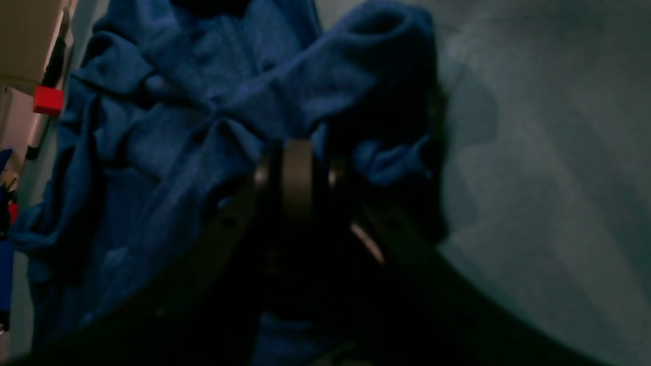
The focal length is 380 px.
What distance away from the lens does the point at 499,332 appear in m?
0.056

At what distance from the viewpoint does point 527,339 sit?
5.5cm

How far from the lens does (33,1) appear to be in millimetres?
588

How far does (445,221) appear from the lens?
113mm

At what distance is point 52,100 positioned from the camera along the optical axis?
0.513m

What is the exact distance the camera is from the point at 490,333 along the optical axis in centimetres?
5.6
